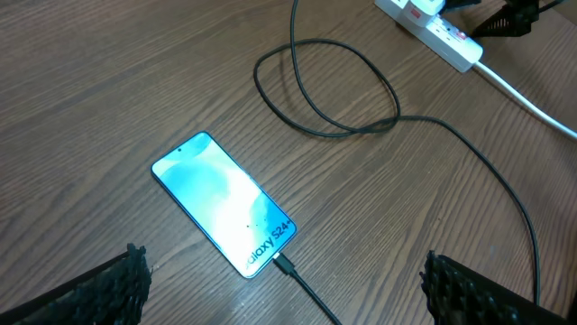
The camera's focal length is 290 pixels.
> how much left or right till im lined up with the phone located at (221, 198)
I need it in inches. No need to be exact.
Maybe 3 in left.
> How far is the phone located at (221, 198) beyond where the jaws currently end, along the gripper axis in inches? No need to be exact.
Roughly 8 in.
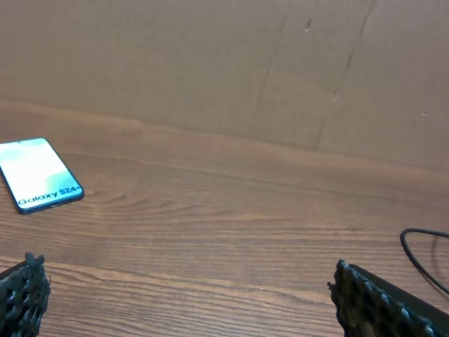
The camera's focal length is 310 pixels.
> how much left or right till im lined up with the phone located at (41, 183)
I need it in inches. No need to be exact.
Maybe 7 in left.
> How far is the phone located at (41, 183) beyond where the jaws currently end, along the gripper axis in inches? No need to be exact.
Roughly 10 in.
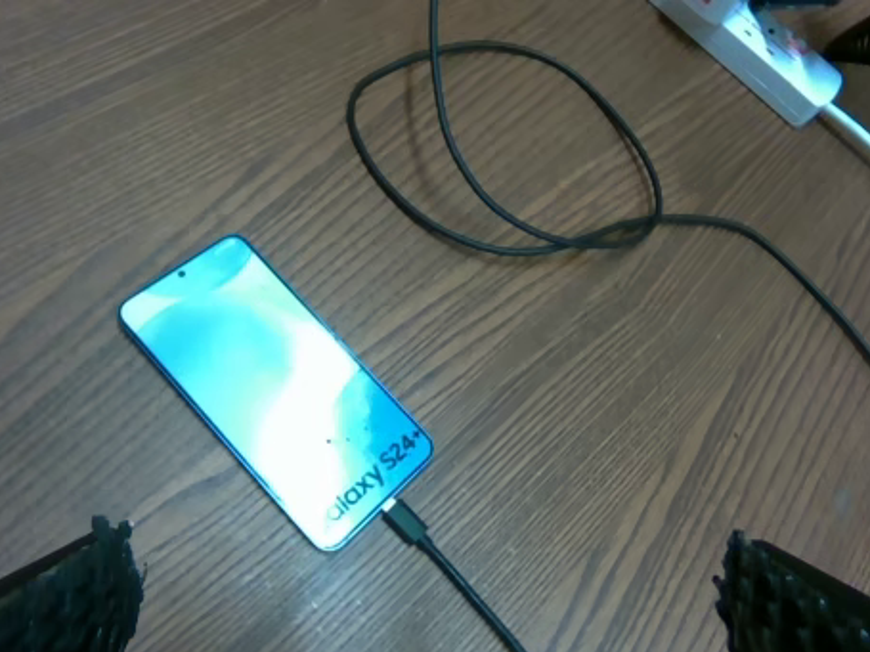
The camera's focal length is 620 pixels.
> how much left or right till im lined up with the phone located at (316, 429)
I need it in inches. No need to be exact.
Maybe 2 in left.
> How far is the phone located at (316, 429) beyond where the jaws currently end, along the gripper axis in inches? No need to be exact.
Roughly 7 in.
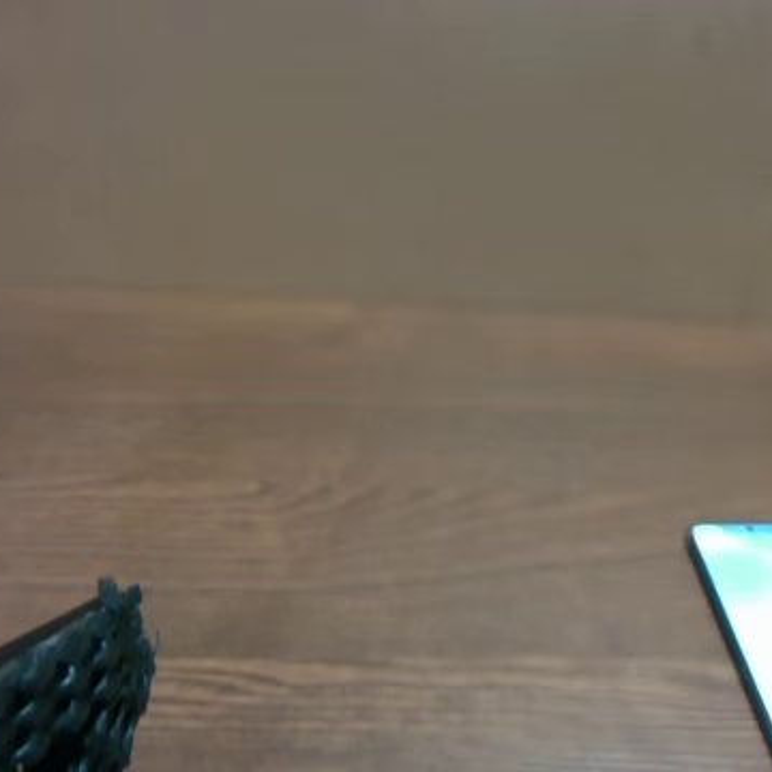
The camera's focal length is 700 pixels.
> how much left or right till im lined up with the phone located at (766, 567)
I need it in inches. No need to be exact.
Maybe 6 in right.
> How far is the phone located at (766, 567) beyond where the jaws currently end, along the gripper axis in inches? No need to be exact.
Roughly 9 in.
